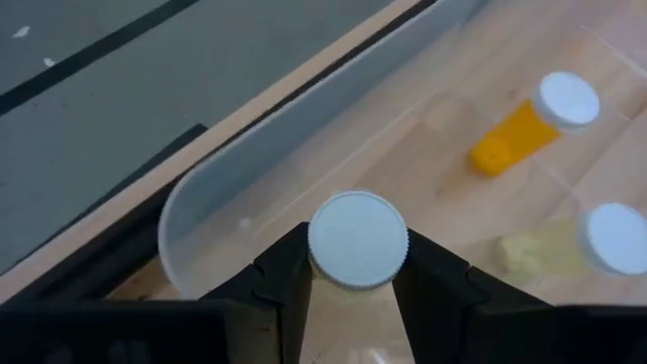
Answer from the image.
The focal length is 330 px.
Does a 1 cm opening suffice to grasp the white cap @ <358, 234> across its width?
No.
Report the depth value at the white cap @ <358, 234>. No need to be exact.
~9 cm.
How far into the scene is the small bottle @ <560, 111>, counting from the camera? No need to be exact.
~13 cm.
